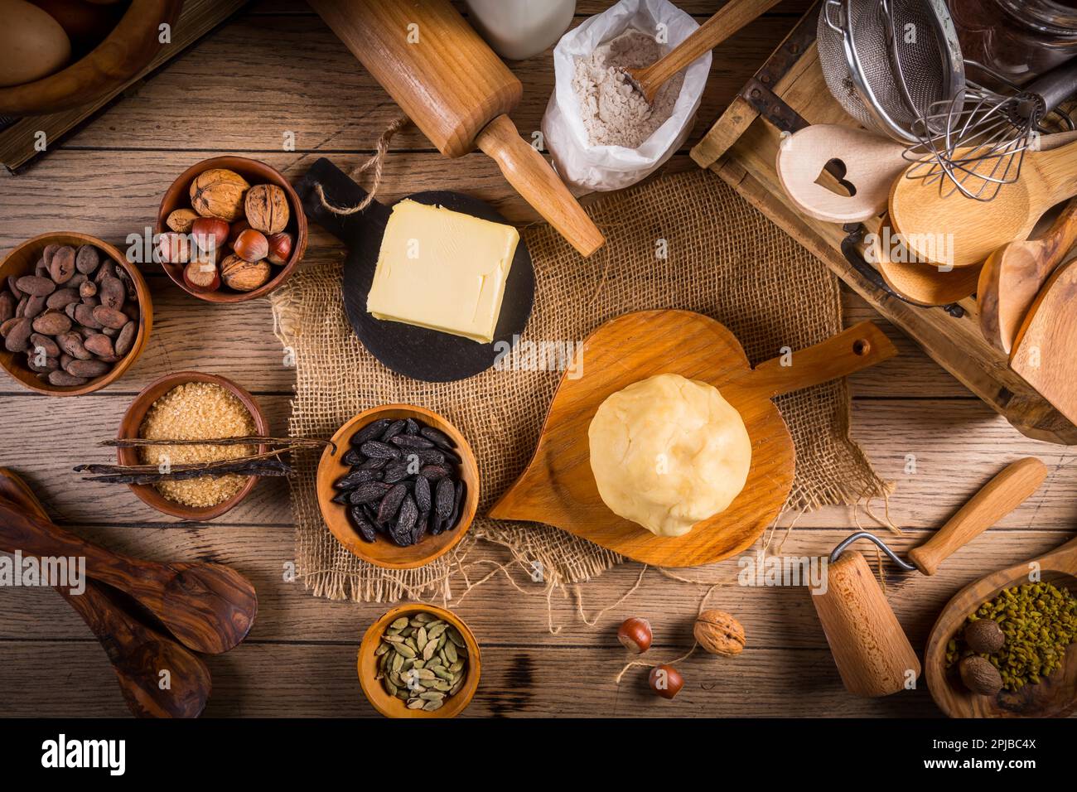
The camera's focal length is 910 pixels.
From the lens, the wooden bowl of tonka beans at (383, 540) is about 24.6 inches away.
Measured across, the ball of dough comes to 4.2 inches.
Width-wise, the wooden rolling pin at (868, 606) comes in at 3.9 inches.
Side to side, the width of the wooden bowl of tonka beans at (383, 540) is about 4.3 inches.
The physical length of the wooden rolling pin at (868, 606) comes to roughly 7.6 inches.
